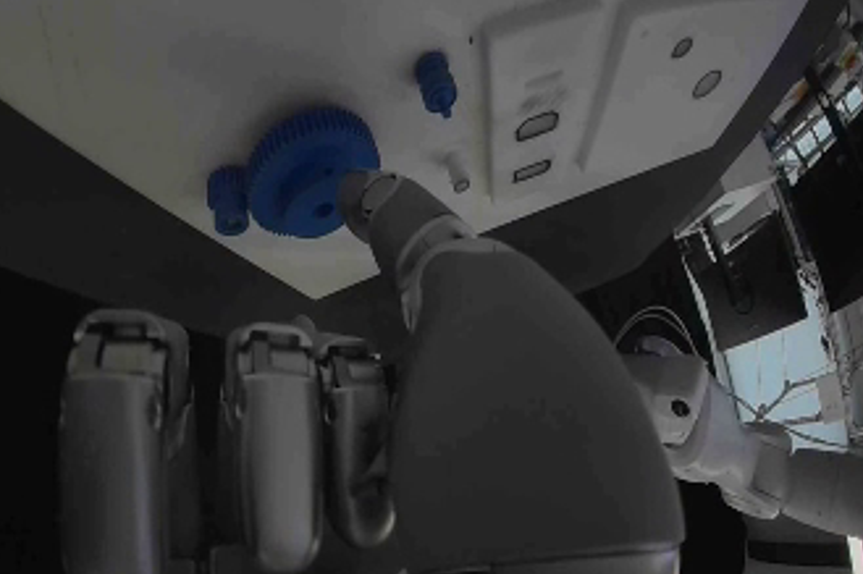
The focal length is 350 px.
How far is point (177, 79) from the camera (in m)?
0.100
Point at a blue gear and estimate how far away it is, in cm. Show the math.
Position in the image: (295, 169)
Edge pixels: (269, 230), (345, 114)
Apparent size = √((345 − 269)² + (230 − 114)²) = 139 px
True size ≈ 5.6 cm
Distance from the camera = focal length × true size ÷ apparent size = 350 × 5.6 ÷ 139 = 14.1 cm
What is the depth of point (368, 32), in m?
0.110
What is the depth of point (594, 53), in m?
0.129
